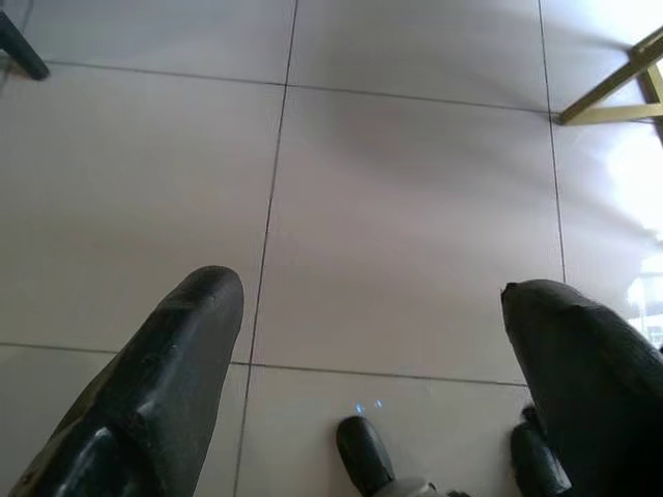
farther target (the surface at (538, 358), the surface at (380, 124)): the surface at (380, 124)
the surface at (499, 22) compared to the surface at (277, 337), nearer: the surface at (277, 337)
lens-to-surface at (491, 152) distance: 853 mm
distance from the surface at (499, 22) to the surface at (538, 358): 1053 mm
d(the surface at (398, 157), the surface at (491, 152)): 197 mm
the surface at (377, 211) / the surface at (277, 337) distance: 304 mm
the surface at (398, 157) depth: 836 mm
